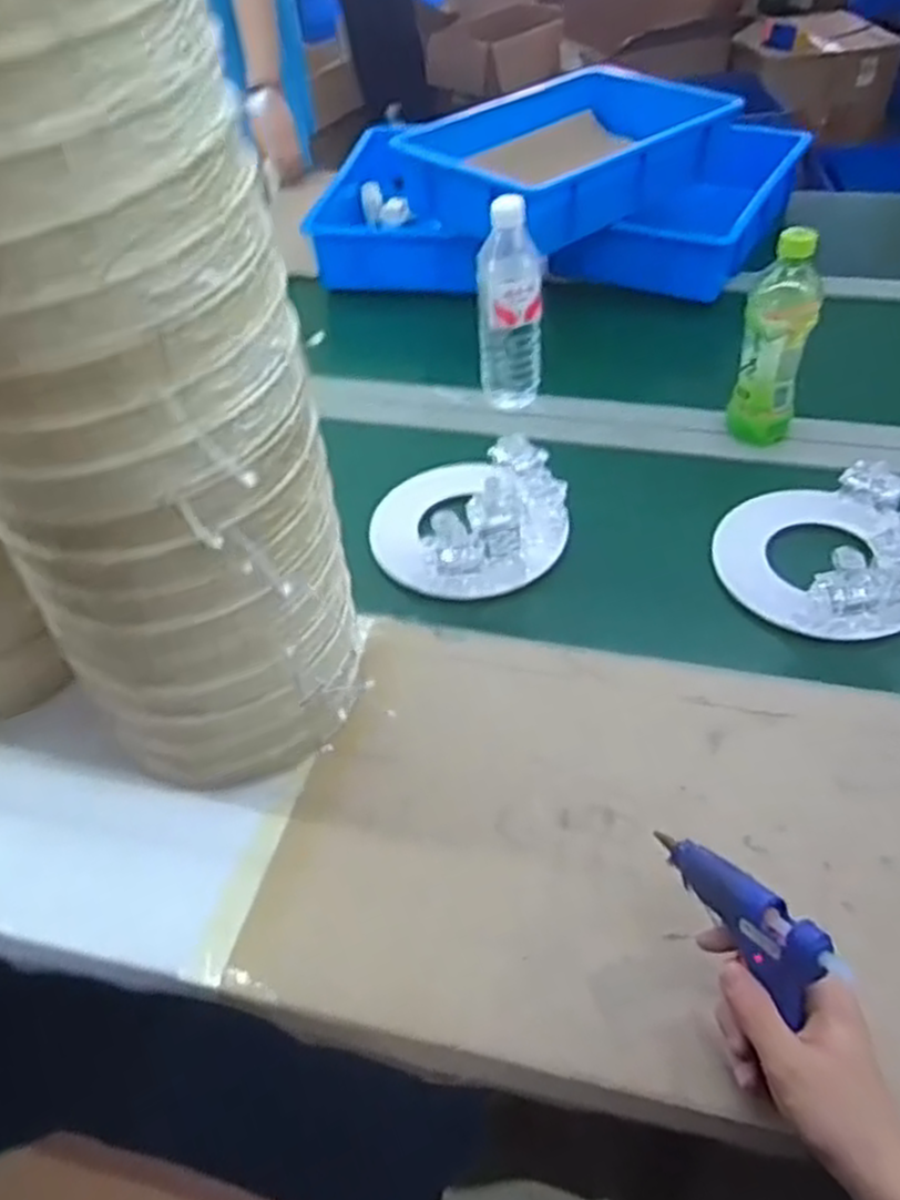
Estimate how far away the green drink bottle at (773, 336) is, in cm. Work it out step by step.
Edges: (804, 226), (749, 443)
Real size: about 22.3 cm
Size in the image = sqrt((804 - 749)^2 + (443 - 226)^2) = 224 px
Focal length: about 880 px
Distance from the camera = focal length * real size / size in the image = 880 * 22.3 / 224 = 87.6 cm
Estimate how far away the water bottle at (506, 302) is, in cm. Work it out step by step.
Edges: (510, 194), (510, 410)
Real size: about 23.6 cm
Size in the image = 410 - 194 = 216 px
Distance from the camera = focal length * real size / size in the image = 880 * 23.6 / 216 = 96.1 cm
